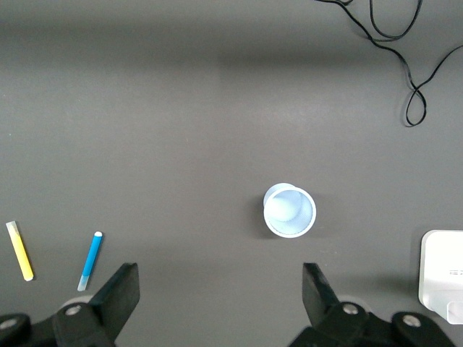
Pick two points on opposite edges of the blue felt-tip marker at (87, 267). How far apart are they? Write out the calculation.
True size ≈ 14.0 cm
Edges: (81, 291), (99, 231)
Size in the image = √((99 - 81)² + (291 - 231)²) = 63 px
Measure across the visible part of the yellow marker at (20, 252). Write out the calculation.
True size ≈ 13.1 cm
Edges: (10, 222), (30, 280)
Size in the image = √((30 - 10)² + (280 - 222)²) = 61 px
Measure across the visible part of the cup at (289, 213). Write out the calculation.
True size ≈ 9.6 cm
Edges: (289, 183), (289, 237)
Size in the image = 237 - 183 = 54 px
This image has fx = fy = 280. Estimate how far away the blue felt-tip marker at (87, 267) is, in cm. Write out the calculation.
Distance = focal length × true size / size in the image = 280 × 14.0 / 63 = 62.2 cm
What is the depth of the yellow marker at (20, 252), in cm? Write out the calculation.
Distance = focal length × true size / size in the image = 280 × 13.1 / 61 = 60.1 cm
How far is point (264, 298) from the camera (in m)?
0.595
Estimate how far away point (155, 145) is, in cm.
58.2
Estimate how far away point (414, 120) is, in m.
0.568
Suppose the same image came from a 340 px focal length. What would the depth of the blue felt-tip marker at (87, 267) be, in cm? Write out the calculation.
Distance = focal length × true size / size in the image = 340 × 14.0 / 63 = 75.6 cm
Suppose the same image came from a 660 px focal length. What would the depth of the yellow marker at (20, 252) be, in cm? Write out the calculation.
Distance = focal length × true size / size in the image = 660 × 13.1 / 61 = 141.7 cm
